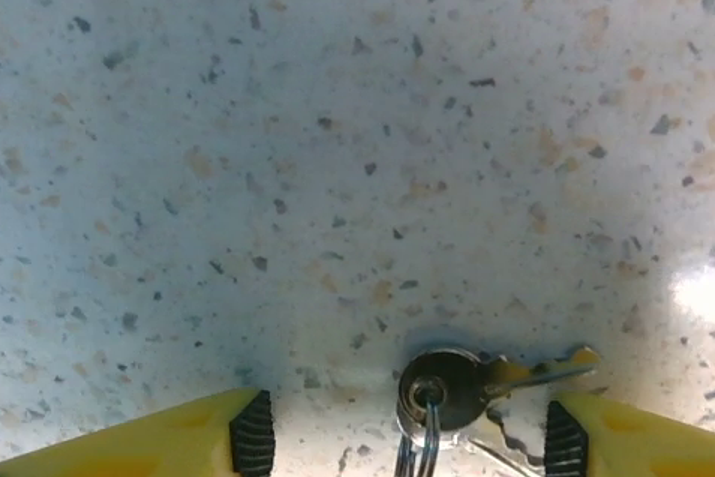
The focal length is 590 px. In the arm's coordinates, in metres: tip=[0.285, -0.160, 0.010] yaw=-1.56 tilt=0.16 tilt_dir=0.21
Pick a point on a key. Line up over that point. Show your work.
Key: at (475, 384)
Spot straight below the gripper: (405, 420)
Offset right in the image ~ 0.011 m
Offset up in the image ~ 0.008 m
Image right, in the arm's axes = (cos(yaw), sin(yaw)) = (cos(-1.56), sin(-1.56)) = (0.011, -1.000)
Image up, in the arm's axes = (-sin(yaw), cos(yaw)) = (1.000, 0.011)
Move = offset right * image right + offset up * image up = 0.011 * (0.011, -1.000) + 0.008 * (1.000, 0.011) = (0.008, -0.011) m
New position = tip + move = (0.285, -0.160) + (0.008, -0.011) = (0.293, -0.171) m
Length of the move = sqrt(0.008**2 + (-0.011)**2) = 0.014 m
Lined up before moving (within 0.02 m)? 0.014 < 0.02, so yes
